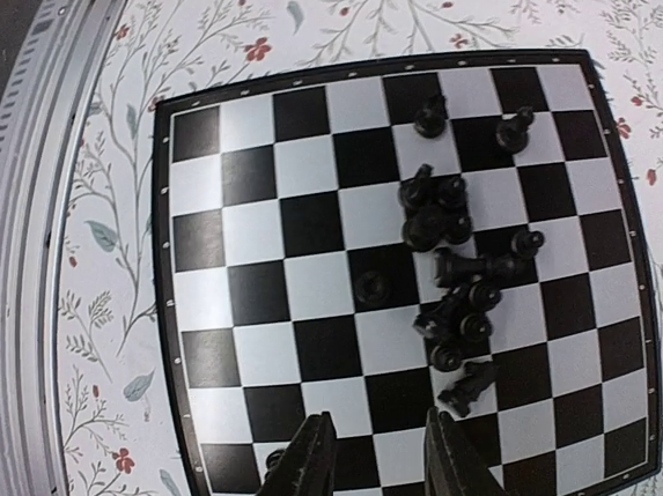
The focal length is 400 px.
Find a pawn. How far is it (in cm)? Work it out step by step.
Position in the image: (431, 123)
Endpoints: (415, 116), (446, 116)
Size in the image = 446 - 415 = 31 px
True size ≈ 1.6 cm
Depth = focal length * true size / size in the image = 400 * 1.6 / 31 = 20.6 cm
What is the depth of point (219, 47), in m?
0.238
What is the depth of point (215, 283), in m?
0.193
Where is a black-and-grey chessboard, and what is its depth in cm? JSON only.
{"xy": [281, 169], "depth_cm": 20.4}
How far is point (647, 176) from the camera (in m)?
0.219
